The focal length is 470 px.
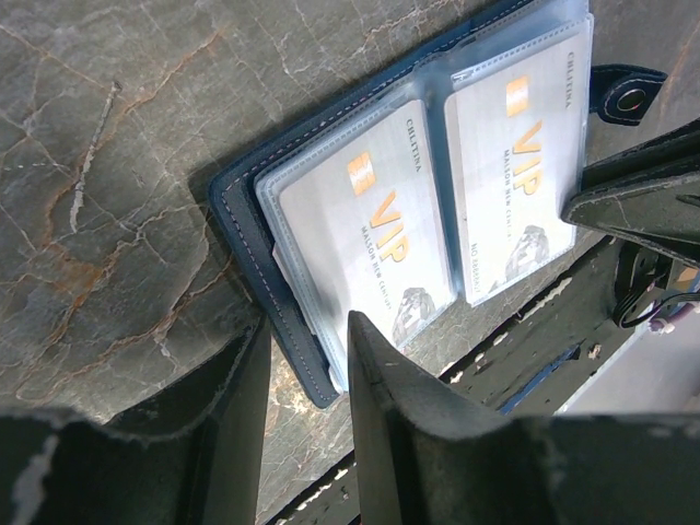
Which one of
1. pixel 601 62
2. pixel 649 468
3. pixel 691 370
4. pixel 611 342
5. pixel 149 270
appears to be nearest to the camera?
pixel 649 468

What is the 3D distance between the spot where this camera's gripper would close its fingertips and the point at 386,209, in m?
0.044

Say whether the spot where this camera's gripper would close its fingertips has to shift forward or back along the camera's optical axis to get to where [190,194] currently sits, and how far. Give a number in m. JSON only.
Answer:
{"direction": "back", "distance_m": 0.029}

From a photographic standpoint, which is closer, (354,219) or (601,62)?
(354,219)

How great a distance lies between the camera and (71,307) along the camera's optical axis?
11.1 centimetres

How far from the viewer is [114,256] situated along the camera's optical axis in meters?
0.113

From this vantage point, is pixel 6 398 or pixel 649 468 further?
pixel 6 398

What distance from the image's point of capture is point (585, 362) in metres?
0.337

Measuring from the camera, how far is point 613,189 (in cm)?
17.5

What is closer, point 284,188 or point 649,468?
point 649,468

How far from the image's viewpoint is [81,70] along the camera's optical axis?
0.094 meters

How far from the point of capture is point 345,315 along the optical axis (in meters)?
0.157

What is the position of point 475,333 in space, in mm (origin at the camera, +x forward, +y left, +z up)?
(236, -61, -34)

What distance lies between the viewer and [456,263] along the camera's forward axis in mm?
182

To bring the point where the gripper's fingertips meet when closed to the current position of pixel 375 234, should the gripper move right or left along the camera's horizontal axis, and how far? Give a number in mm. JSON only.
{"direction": "right", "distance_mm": 22}

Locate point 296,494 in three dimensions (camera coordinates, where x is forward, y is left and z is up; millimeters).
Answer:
(197, 23, -98)

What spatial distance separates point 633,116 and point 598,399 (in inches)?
10.65

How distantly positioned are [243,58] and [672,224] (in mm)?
158

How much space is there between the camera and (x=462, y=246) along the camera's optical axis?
17.4cm

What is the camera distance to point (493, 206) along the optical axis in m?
0.171

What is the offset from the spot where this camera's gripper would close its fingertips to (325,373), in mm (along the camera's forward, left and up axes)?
(24, -5, -21)

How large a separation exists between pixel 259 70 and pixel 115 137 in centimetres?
4.0

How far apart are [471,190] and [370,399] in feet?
0.322

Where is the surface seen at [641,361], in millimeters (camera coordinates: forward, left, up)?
(424, -249, -85)

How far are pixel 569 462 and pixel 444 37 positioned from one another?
0.480 feet

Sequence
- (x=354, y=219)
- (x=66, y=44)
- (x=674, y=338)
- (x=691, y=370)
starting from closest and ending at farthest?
(x=66, y=44), (x=354, y=219), (x=674, y=338), (x=691, y=370)

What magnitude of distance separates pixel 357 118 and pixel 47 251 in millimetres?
86
